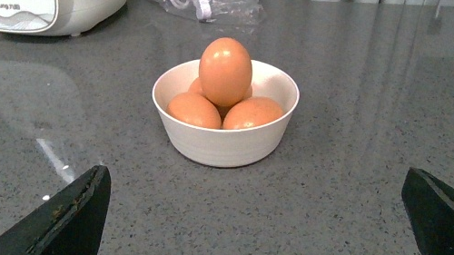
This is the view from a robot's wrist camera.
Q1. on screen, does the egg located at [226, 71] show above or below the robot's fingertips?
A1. above

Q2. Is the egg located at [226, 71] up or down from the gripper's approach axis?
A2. down

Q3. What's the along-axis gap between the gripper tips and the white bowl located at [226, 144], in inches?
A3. 5.2

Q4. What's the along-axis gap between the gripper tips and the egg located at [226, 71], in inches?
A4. 6.9

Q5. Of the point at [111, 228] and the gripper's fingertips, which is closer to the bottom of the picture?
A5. the point at [111, 228]

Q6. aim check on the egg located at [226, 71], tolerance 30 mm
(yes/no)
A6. no

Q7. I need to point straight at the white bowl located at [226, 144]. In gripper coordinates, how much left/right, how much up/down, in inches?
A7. left 0.2 and down 3.5

